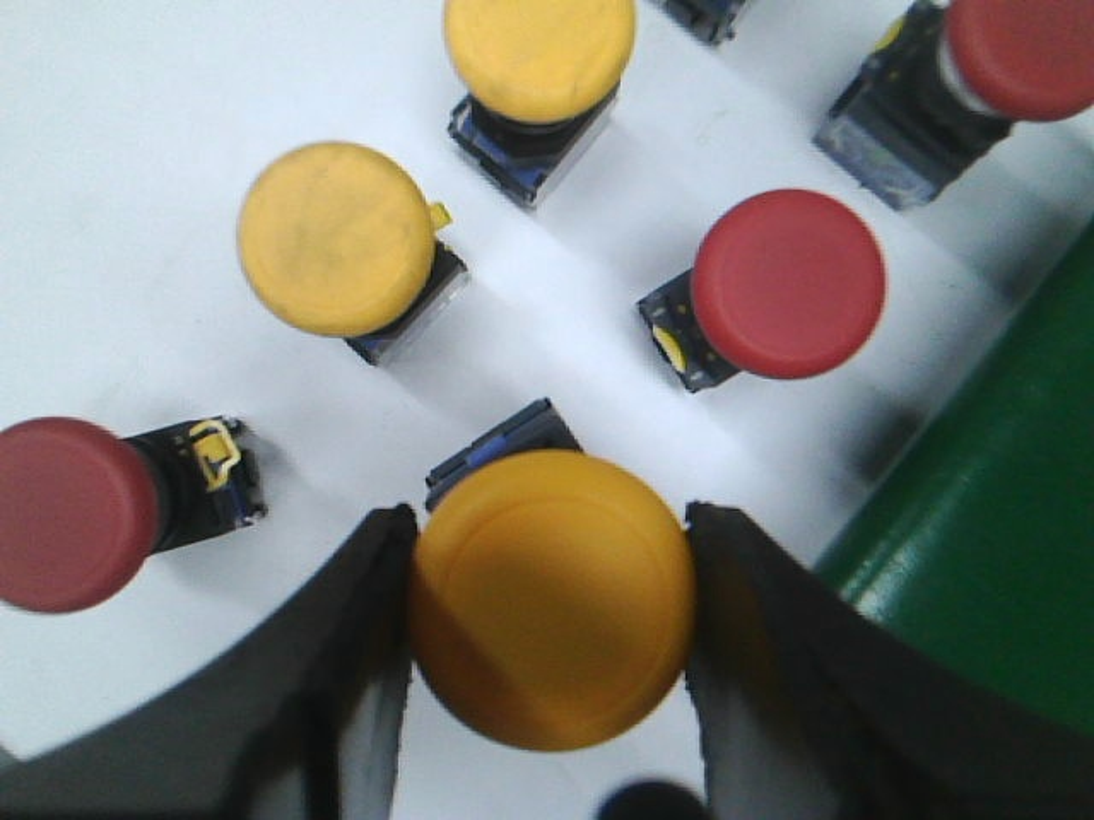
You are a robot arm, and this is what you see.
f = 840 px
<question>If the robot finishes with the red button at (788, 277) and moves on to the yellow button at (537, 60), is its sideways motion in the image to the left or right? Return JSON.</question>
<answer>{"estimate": "left"}</answer>
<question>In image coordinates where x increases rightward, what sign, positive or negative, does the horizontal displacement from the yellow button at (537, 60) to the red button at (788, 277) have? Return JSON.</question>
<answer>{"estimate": "positive"}</answer>
